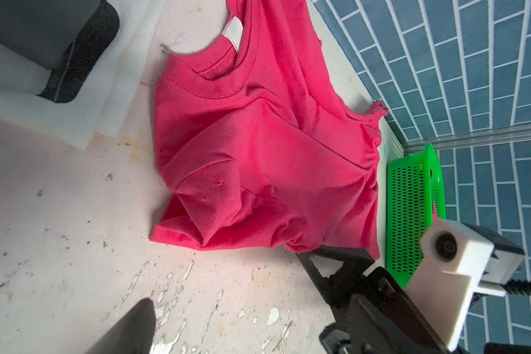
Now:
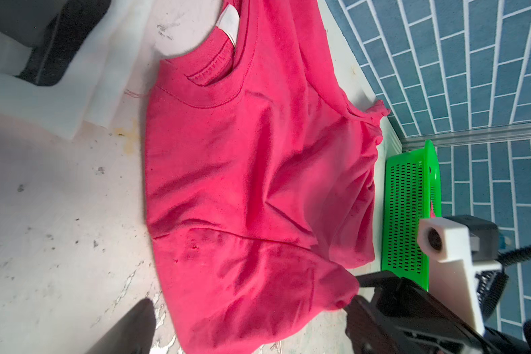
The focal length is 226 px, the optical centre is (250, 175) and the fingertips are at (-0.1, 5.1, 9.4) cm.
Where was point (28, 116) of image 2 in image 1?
[46, 128]
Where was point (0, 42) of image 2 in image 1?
[24, 66]
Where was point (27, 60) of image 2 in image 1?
[47, 80]
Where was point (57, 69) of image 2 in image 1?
[72, 87]
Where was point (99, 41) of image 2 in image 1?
[109, 62]
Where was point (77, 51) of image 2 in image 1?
[90, 72]
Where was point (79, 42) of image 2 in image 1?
[92, 64]
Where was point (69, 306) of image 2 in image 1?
[81, 302]
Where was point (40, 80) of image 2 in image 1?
[58, 98]
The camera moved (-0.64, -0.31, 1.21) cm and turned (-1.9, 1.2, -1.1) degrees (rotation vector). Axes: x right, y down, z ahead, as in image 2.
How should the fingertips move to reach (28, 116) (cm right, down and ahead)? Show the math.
Match in image 1: (46, 128)
Lens distortion: small
With the camera's turn undone = (46, 128) rotated by (1.9, -1.2, 1.1) degrees = (37, 115)
Parallax in x = 37 - 28 = 9 px, too small to triangulate
Estimated depth ~ 11.2 cm
Right of the camera = (x - centre x) * depth / focal length = (28 - 250) * 11.2 / 226 = -11.0 cm
Down from the camera = (y - centre y) * depth / focal length = (116 - 175) * 11.2 / 226 = -2.9 cm
From the fingertips = (right, down, depth) - fingertips = (-11.0, -2.9, 11.2) - (-0.1, 5.1, 9.4) = (-10.9, -8.0, 1.8) cm
Between the fingers? no
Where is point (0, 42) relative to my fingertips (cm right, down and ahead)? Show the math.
Match in image 1: (24, 66)
Lens distortion: small
With the camera's turn undone = (24, 66) rotated by (1.9, -1.2, 1.1) degrees = (13, 50)
Parallax in x = 13 - 0 = 13 px
Pixels from centre = 13 - 250 = -237 px
Depth = (focal length * move right - pixels from centre * move ahead) / parallax = (226 * (-0.64) - (-237) * 1.21) / 13 = (-144.64 - (-286.77)) / 13 = 142.13 / 13 = 10.9 cm
Right of the camera ~ -12.0 cm
Down from the camera ~ -6.1 cm
From the fingertips = (right, down, depth) - fingertips = (-12.0, -6.1, 10.9) - (-0.1, 5.1, 9.4) = (-11.9, -11.2, 1.5) cm
Between the fingers? no
